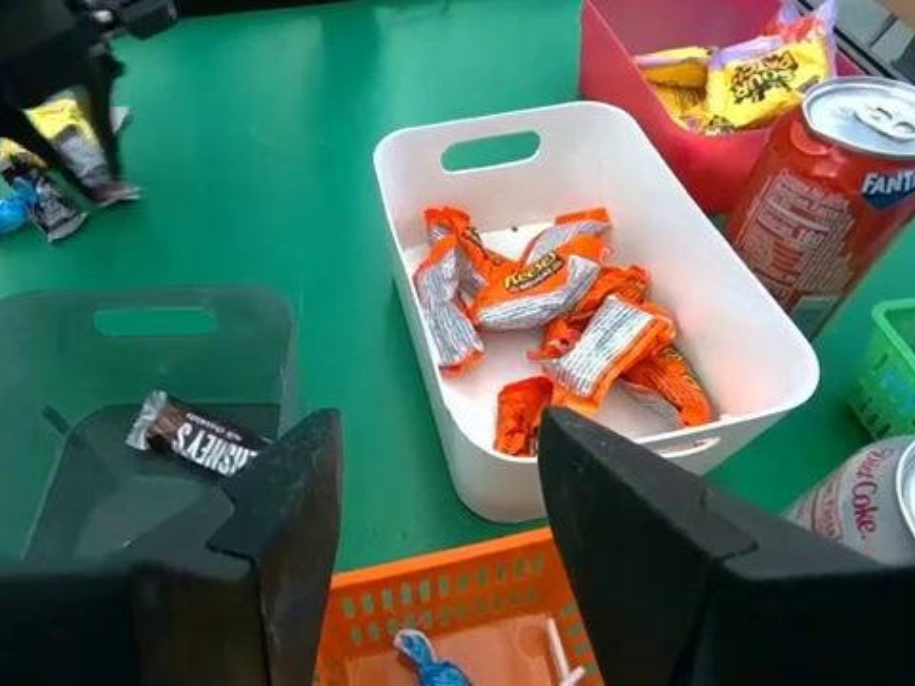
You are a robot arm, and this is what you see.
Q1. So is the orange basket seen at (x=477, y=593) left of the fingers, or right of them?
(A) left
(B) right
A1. B

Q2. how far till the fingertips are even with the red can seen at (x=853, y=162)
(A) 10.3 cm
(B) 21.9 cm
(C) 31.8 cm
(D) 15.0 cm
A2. D

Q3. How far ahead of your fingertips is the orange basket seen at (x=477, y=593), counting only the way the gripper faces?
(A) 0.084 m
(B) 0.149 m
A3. A

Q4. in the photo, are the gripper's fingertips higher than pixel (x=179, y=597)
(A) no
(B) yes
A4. B

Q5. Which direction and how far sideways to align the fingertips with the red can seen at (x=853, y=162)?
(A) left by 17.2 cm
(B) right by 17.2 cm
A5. B

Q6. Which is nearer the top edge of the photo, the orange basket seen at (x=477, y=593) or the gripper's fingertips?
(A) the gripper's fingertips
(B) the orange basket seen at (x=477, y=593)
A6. A

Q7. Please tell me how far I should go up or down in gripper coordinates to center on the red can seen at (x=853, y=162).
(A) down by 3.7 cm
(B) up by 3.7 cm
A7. B

